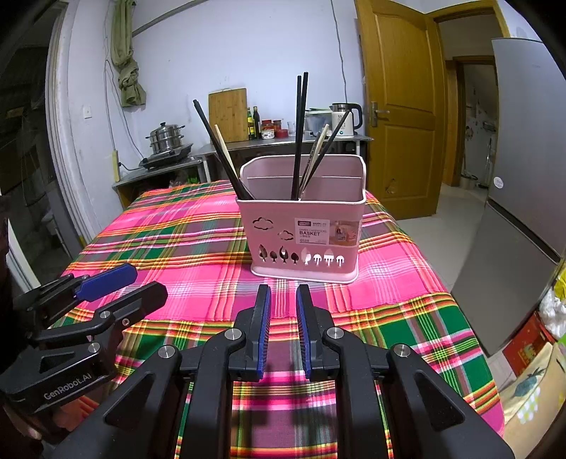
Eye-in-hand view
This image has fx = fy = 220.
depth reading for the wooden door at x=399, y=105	1.20 metres
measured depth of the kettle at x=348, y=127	1.21 metres
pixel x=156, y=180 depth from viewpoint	1.39 metres
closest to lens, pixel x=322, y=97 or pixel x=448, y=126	pixel x=322, y=97
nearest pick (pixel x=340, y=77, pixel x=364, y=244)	pixel x=364, y=244
